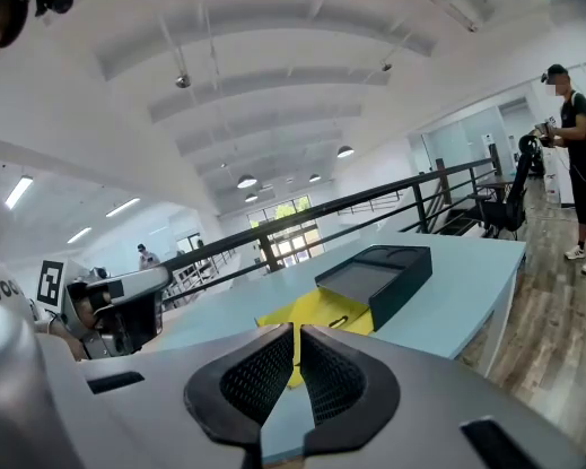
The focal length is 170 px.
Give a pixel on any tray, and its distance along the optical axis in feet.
[313, 314], 1.3 ft
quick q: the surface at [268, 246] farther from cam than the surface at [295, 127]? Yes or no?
no
